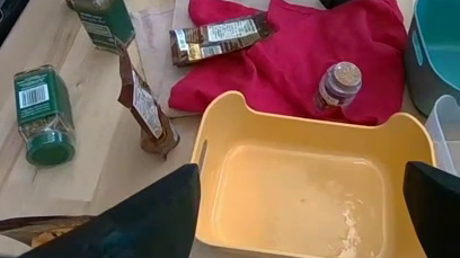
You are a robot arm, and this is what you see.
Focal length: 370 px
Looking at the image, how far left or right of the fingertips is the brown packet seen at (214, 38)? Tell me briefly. Estimate: 2.8 inches left.
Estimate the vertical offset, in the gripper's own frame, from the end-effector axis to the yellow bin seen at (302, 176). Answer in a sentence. You'd move 5.3 inches down.
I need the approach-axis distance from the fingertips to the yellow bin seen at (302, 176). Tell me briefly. Roughly 9.8 inches.
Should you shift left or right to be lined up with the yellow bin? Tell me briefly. right
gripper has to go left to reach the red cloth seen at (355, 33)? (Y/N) N
